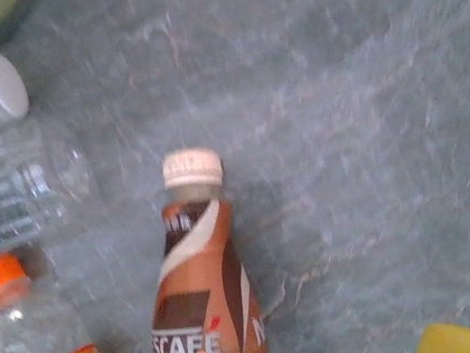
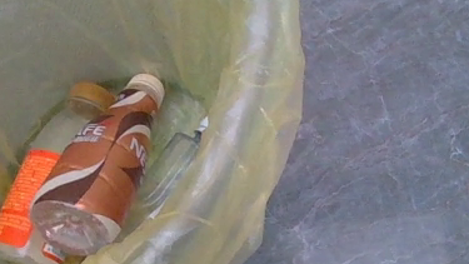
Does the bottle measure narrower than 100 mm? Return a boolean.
True
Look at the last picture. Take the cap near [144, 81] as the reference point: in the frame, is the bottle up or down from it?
Down
